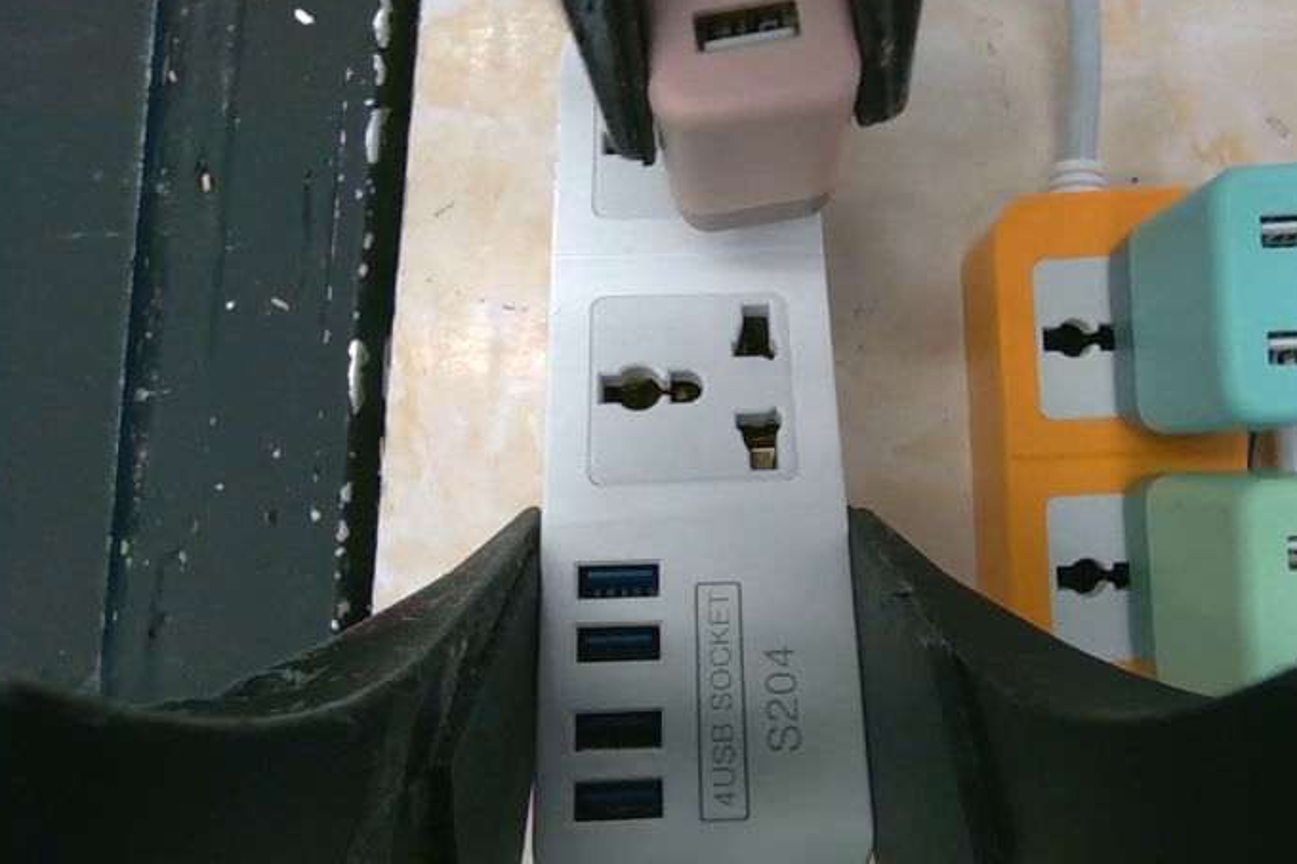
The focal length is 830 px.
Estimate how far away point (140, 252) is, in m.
0.218
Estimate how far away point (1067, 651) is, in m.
0.084
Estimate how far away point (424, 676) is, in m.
0.079
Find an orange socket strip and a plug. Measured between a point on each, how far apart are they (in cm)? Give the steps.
Orange socket strip: at (1046, 458), depth ~ 16.8 cm
Plug: at (1259, 287), depth ~ 12.3 cm
Gap across the image ~ 3.2 cm
Depth gap = 16.8 - 12.3 = 4.5 cm
Total distance = sqrt(gap across the image**2 + depth gap**2) = sqrt(3.2**2 + 4.5**2) = 5.5 cm
